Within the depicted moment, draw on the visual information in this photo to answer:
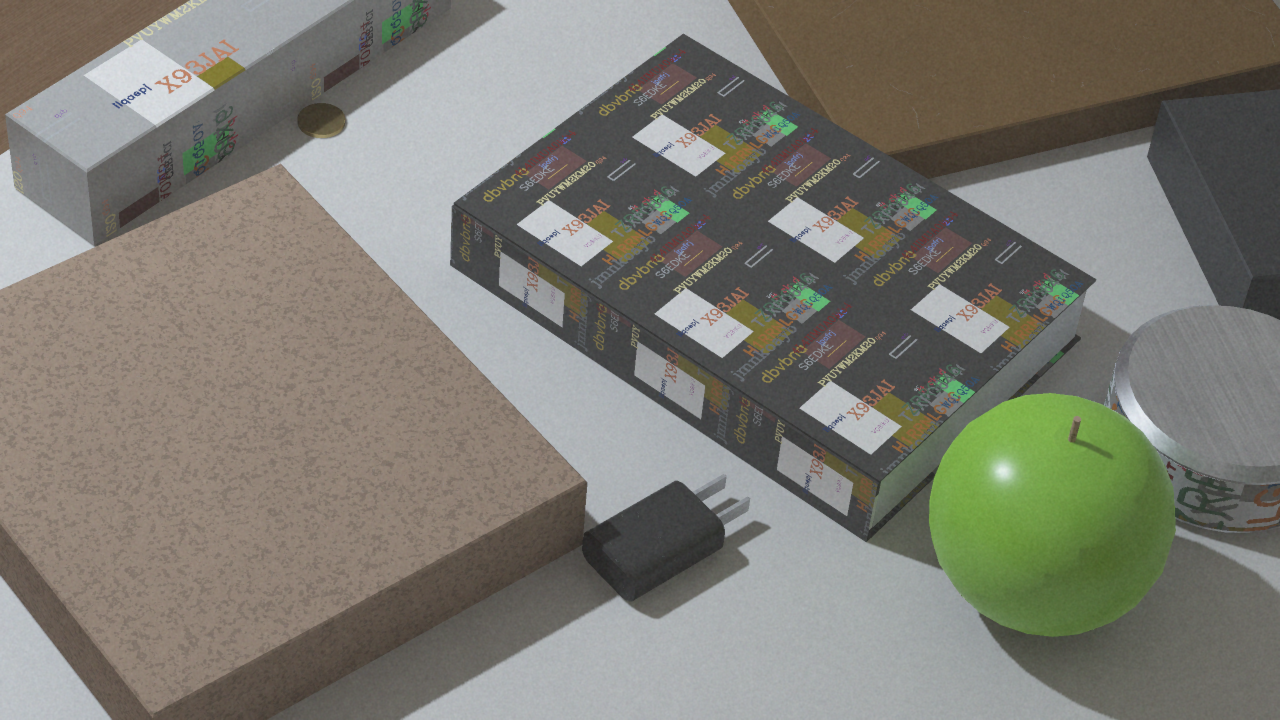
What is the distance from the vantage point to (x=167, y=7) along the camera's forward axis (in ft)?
6.871

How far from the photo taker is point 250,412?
963 mm

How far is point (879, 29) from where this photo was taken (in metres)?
1.145

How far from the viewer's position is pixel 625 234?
1.038 m

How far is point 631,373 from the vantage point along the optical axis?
40.38 inches

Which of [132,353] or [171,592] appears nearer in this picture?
[171,592]

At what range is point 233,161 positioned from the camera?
109.6cm

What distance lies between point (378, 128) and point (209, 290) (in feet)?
0.461

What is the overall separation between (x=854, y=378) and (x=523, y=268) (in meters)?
0.130

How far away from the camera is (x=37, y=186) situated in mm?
1064

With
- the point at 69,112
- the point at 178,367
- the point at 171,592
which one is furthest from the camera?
the point at 69,112

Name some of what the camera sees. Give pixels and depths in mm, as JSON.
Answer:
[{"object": "charger", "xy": [658, 537], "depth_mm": 962}]

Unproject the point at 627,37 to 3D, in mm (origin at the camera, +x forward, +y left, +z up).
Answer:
(1162, 5, 132)

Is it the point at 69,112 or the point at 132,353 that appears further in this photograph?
the point at 69,112

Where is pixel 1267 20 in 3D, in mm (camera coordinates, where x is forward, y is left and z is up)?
(1165, -257, 139)

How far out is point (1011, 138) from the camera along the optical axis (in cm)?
111.7

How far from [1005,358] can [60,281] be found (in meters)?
0.334
